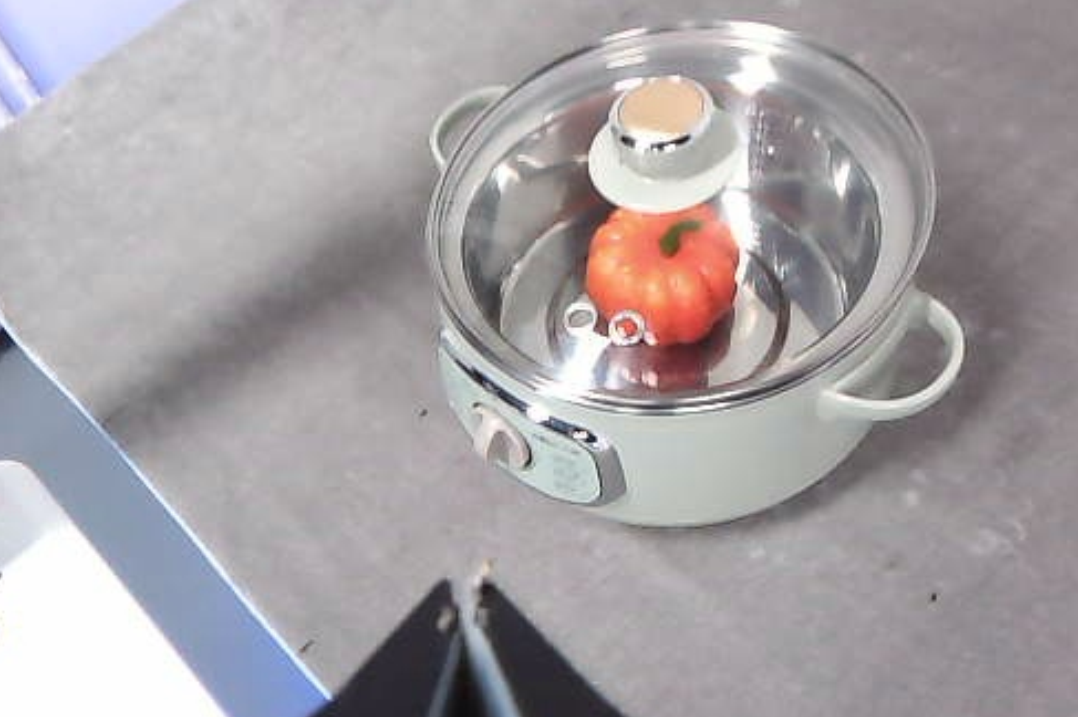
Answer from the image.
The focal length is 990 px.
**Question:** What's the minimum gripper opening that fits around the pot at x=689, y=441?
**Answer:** About 22.7 cm.

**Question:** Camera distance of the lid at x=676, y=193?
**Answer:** 45.2 cm or so.

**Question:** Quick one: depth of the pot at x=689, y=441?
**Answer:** 44.8 cm or so.

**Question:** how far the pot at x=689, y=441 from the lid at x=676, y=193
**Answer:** Looks like 11.2 cm.

